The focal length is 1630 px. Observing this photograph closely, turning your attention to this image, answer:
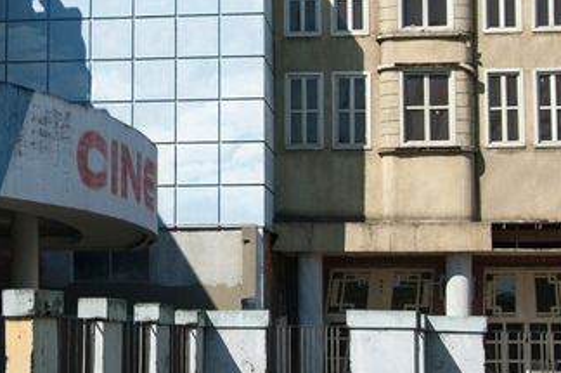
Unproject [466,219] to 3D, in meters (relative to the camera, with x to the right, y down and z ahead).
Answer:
(5.07, 0.89, 45.34)

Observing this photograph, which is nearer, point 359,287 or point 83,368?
point 83,368

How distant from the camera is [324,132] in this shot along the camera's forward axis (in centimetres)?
4624

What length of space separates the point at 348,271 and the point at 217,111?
22.3 feet

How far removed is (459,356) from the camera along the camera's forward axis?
22.3 m

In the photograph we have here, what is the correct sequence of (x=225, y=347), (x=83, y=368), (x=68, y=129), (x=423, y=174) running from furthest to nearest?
(x=423, y=174) > (x=68, y=129) > (x=225, y=347) > (x=83, y=368)

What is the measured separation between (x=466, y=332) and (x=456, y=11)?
80.6ft

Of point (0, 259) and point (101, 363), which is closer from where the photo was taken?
point (101, 363)

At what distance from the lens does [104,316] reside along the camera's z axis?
15290mm

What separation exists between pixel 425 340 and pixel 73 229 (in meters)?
15.2

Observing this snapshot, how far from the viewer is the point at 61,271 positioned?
149ft

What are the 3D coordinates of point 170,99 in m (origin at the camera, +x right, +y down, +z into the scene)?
(-3.02, -2.38, 44.77)

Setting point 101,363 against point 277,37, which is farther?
point 277,37

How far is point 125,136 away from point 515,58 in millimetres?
17667

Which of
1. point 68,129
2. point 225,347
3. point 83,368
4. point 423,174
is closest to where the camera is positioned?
point 83,368

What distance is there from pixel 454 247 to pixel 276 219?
4.99 metres

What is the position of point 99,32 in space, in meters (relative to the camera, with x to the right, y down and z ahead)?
(-5.06, -4.32, 45.38)

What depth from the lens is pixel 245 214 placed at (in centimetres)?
4401

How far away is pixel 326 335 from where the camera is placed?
2139 cm

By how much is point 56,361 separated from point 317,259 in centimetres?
3294

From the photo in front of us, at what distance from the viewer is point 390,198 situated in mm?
45641

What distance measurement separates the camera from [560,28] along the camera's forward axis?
150 ft

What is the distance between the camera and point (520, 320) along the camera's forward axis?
1874 inches
